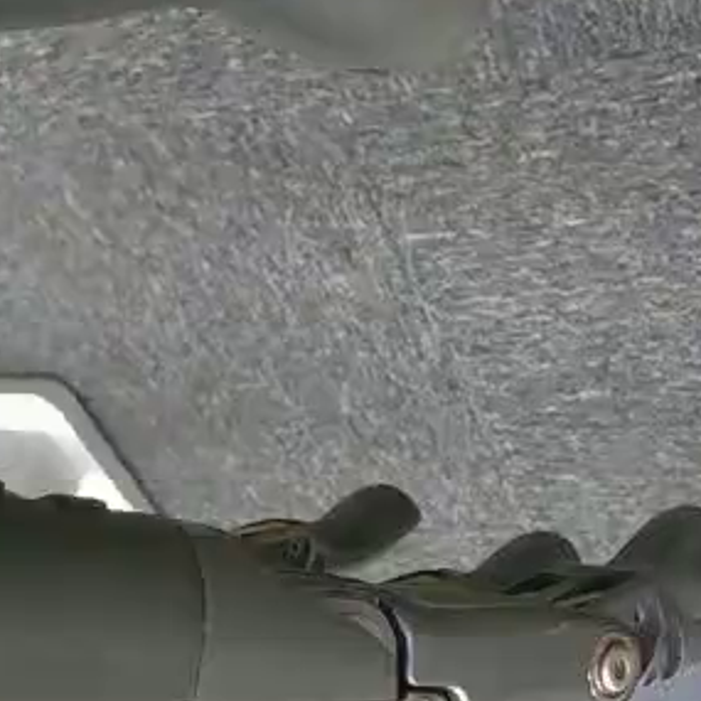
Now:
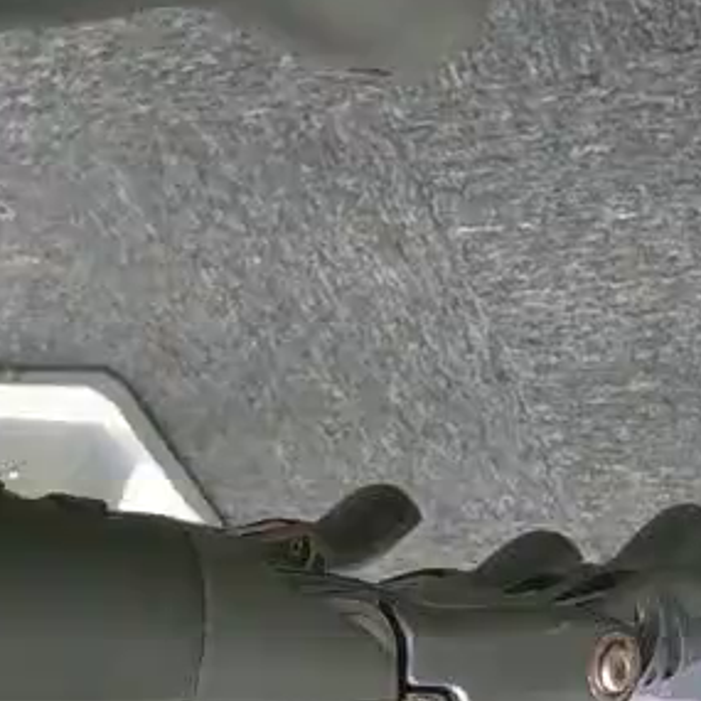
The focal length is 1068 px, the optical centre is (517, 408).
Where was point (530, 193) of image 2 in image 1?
[479, 198]
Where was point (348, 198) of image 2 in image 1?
[296, 202]
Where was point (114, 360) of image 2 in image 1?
[62, 367]
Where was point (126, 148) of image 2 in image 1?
[73, 151]
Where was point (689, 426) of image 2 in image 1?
[639, 435]
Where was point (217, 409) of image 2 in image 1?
[166, 417]
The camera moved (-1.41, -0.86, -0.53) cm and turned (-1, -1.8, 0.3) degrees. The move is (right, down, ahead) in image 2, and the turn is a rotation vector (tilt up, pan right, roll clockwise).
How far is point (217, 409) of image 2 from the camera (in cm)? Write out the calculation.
Match in image 1: (166, 417)
Lens distortion: small
Corrected for the turn = (166, 417) rotated by (1, 1.8, -0.3) degrees = (203, 400)
Disparity in x = 203 − 217 = -14 px
Pixels from centre = 203 − 517 = -314 px
Depth = (focal length × move right − pixels from centre × move ahead) / disparity = (1068 × (-1.41) − (-314) × (-0.53)) / (-14) = (-1505.88 − 166.42) / (-14) = -1672.3 / (-14) = 119.5 cm
